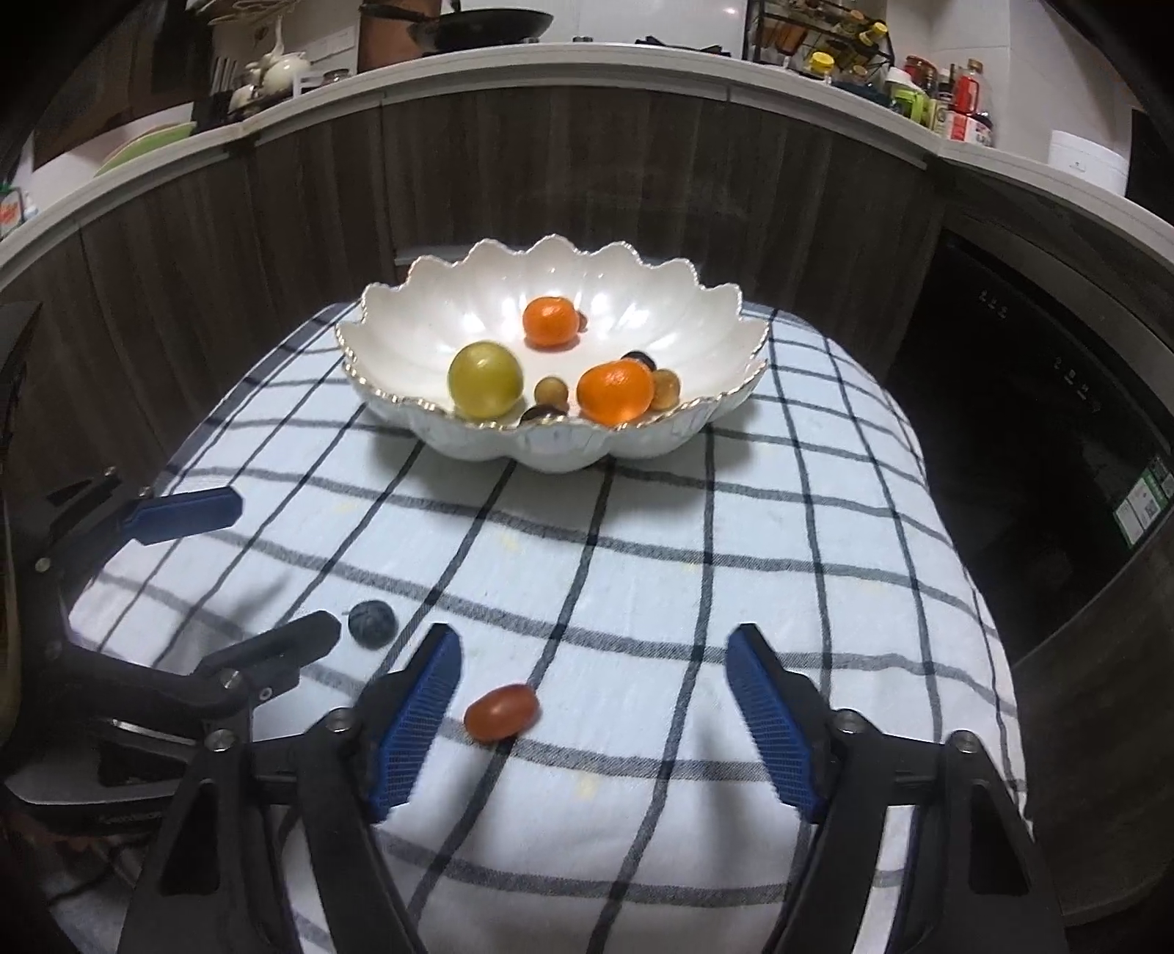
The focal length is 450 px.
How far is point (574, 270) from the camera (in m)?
0.371
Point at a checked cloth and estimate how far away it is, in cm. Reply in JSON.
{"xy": [629, 826], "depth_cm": 13.2}
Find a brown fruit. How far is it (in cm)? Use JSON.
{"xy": [507, 710], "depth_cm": 14.9}
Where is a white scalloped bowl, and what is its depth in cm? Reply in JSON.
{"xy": [409, 332], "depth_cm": 31.0}
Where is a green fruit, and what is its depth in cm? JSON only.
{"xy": [483, 372], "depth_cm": 25.0}
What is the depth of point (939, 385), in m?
0.551
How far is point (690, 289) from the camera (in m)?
0.337
